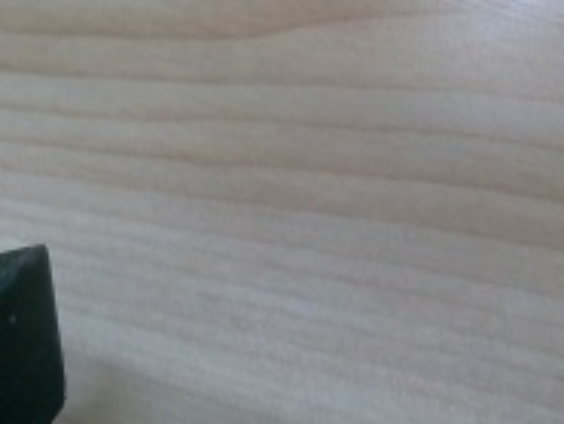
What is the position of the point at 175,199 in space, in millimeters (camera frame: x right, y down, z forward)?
(-19, -2, 119)

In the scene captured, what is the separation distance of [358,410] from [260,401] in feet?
0.049

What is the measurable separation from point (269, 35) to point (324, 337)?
2.62 inches

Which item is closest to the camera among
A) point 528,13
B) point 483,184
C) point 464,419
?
point 464,419

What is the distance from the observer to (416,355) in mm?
103

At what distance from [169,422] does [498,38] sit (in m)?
0.099

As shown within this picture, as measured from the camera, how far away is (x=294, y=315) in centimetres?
10.7

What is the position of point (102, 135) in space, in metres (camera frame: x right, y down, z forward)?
(-0.033, -0.014, 0.127)

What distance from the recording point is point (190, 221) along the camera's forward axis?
0.117 meters

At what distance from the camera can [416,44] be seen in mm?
136

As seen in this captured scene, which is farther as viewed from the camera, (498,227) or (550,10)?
(550,10)

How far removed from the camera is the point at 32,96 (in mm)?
133

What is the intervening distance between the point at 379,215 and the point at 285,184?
0.018m

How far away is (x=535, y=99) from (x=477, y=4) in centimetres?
2.8

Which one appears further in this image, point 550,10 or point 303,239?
point 550,10

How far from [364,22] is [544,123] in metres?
0.043

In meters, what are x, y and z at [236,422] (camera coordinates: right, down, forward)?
(-0.007, 0.031, 0.099)

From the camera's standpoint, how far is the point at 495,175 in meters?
0.119

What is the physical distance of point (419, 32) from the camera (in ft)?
0.452

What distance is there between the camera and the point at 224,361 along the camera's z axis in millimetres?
104

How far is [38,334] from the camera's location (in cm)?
8.0

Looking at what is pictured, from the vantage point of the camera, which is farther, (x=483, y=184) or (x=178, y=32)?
(x=178, y=32)

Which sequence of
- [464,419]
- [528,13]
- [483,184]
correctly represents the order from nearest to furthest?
[464,419], [483,184], [528,13]
